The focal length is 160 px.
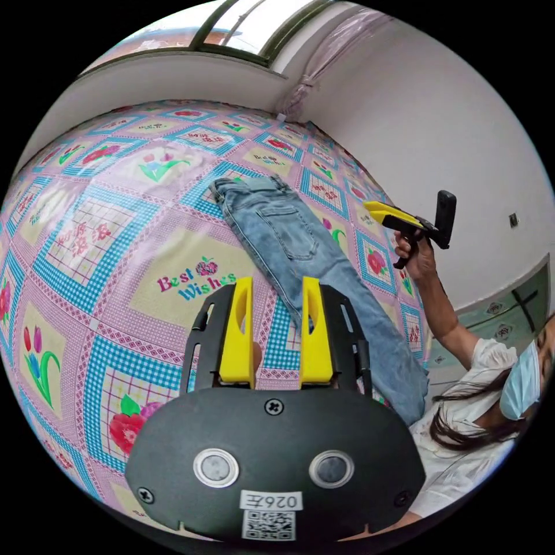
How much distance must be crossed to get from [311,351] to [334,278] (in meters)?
0.33

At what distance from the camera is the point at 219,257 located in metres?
0.29

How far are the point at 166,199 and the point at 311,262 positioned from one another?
1.162ft

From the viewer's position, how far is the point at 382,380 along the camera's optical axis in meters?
0.33

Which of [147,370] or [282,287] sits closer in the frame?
[147,370]

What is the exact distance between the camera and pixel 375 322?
1.238 ft

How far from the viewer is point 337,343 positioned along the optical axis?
0.08m

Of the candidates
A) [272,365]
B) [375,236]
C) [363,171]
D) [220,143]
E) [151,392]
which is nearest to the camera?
[151,392]

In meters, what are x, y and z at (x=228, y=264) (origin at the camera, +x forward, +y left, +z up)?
(0.294, 0.095, 0.034)

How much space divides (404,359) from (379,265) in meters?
0.37

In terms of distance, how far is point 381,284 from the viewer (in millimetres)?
535

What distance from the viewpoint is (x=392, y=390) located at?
342mm

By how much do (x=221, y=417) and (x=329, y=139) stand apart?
5.959 feet

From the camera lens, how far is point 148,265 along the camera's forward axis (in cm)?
21.8

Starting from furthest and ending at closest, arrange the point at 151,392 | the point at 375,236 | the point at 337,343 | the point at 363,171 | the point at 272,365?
the point at 363,171 > the point at 375,236 > the point at 272,365 > the point at 151,392 > the point at 337,343

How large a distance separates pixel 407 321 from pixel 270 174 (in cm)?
78.7

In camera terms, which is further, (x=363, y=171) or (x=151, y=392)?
(x=363, y=171)

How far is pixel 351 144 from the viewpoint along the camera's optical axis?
104.5 centimetres

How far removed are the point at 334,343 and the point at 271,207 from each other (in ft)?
1.14

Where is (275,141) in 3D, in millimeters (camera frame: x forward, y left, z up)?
(630, 21, 699)

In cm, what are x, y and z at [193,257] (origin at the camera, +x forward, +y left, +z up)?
(26.4, 15.4, 4.5)

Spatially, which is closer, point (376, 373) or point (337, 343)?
point (337, 343)

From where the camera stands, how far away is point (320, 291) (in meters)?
0.11
